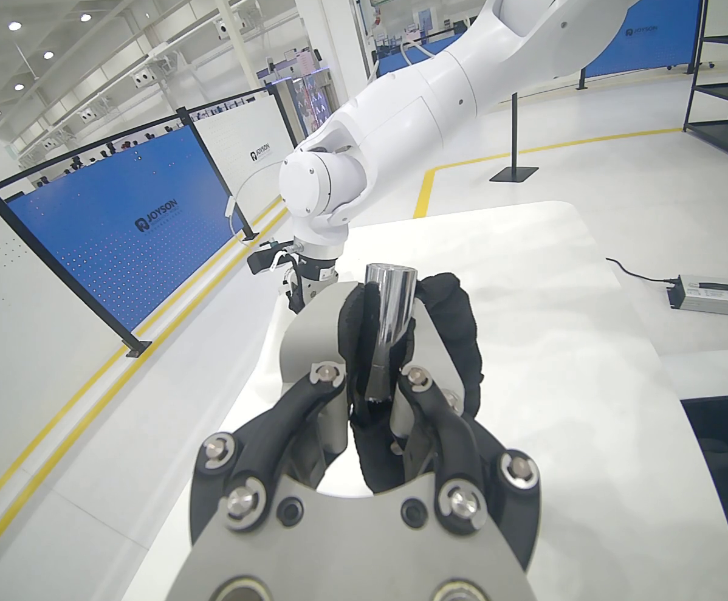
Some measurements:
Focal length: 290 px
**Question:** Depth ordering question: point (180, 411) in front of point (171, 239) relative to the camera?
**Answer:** Yes.

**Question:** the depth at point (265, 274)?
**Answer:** Approximately 2.22 metres.

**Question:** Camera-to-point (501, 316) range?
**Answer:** Looks like 0.47 metres.

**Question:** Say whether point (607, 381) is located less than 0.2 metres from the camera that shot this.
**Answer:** No.

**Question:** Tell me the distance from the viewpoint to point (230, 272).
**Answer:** That's 2.45 metres.

